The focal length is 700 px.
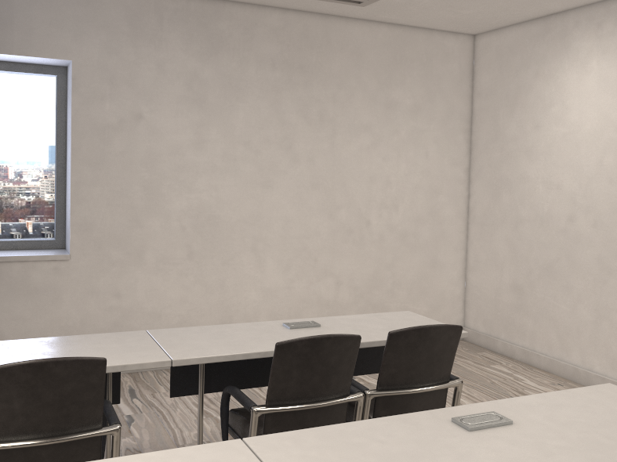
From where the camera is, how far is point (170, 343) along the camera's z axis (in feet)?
10.6

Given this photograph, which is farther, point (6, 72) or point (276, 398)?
point (6, 72)

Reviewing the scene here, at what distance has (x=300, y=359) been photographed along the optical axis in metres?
2.76

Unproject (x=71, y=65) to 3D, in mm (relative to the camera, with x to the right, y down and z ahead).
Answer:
(-1722, -1210, 5119)

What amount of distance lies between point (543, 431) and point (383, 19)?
4.55 metres

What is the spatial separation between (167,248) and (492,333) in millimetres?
3016

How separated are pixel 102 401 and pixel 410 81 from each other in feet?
14.9

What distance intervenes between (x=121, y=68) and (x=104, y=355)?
2.90m

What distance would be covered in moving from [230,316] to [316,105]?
191 cm

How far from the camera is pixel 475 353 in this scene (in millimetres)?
6190

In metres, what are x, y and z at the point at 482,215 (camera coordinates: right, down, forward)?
(1.63, -0.14, 6.43)

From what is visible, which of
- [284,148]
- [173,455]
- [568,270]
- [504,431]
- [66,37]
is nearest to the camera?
[173,455]

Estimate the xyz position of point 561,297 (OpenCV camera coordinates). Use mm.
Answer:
(2036, 533, 5518)

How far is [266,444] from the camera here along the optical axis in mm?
2059

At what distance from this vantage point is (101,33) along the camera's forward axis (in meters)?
5.17

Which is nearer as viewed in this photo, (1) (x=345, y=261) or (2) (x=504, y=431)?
(2) (x=504, y=431)

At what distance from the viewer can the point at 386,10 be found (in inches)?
222

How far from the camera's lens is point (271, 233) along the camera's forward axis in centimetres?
585

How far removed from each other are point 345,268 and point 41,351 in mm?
3438

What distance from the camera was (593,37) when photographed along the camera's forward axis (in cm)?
515

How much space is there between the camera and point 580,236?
5317mm

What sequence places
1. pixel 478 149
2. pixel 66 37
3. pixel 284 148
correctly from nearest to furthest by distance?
pixel 66 37, pixel 284 148, pixel 478 149

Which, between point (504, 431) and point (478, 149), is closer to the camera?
point (504, 431)
